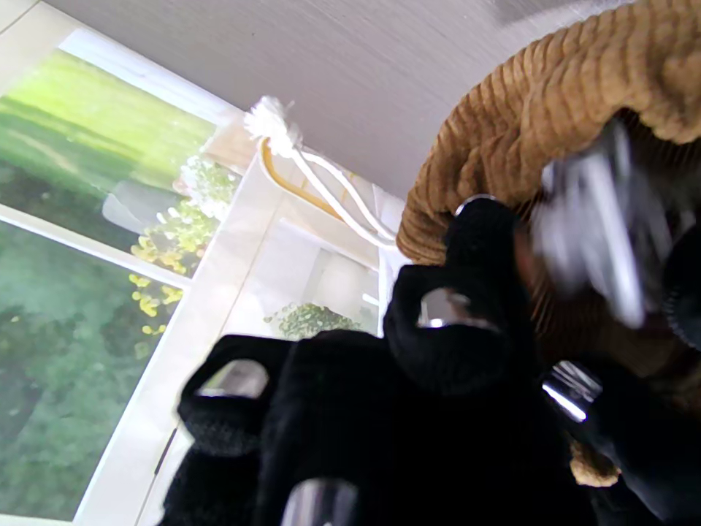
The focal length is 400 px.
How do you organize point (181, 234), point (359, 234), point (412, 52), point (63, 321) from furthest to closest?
point (359, 234)
point (181, 234)
point (63, 321)
point (412, 52)

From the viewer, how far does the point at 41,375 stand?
1.130 ft

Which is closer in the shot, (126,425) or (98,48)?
(126,425)

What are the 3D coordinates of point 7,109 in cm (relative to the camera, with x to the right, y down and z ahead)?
(-30.9, -13.8, 37.6)

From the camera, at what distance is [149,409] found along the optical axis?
38.0cm

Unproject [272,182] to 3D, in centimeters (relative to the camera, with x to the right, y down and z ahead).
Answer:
(-9.1, -9.5, 47.4)

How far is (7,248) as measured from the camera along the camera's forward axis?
1.146 ft

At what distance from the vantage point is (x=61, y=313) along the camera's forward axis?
0.358 meters

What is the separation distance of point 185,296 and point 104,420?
12.5cm

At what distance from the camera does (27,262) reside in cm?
35.3

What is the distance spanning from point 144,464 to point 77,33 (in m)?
0.428

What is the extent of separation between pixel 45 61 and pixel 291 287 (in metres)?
0.327

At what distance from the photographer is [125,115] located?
42.2 cm

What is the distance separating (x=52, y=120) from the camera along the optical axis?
389 millimetres

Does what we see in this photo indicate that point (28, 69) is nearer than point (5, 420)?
No

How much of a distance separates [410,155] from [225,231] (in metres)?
0.214

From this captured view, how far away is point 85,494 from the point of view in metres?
0.346

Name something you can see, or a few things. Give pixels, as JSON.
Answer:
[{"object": "cable", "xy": [595, 220]}]
